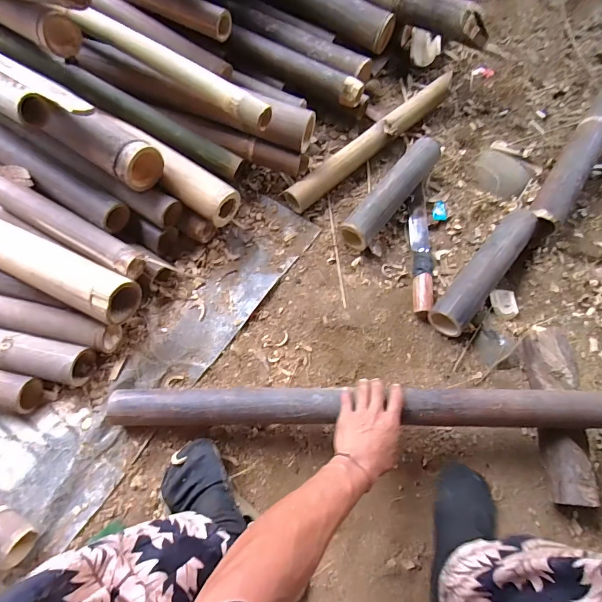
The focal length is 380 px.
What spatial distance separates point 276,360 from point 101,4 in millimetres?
775

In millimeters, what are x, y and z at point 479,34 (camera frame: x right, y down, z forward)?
(393, -587, 844)

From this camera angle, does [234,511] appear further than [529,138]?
No

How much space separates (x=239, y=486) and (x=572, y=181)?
84.8cm

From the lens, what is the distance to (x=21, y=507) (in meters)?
0.604

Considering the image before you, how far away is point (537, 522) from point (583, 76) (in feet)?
3.432

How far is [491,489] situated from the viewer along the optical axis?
61.3 centimetres

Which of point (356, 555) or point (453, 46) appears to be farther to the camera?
point (453, 46)

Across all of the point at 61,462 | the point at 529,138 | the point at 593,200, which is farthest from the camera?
the point at 529,138

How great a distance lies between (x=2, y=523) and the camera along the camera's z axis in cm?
54.7

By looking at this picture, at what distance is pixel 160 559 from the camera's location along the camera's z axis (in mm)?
400

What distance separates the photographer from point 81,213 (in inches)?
27.79

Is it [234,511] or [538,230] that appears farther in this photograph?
[538,230]

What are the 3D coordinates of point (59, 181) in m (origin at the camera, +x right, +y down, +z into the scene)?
(-0.447, -0.221, 0.710)

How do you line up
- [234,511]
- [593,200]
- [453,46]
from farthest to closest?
1. [453,46]
2. [593,200]
3. [234,511]

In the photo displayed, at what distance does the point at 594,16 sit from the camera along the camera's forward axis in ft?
3.423

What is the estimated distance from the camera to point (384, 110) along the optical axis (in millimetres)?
935

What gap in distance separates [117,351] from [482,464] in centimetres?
65.9

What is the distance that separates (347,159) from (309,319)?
35.9cm

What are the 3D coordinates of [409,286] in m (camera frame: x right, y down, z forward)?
(0.216, -0.028, 0.761)

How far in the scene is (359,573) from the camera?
58.4cm

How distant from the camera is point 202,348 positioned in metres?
0.707

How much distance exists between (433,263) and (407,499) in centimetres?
43.9
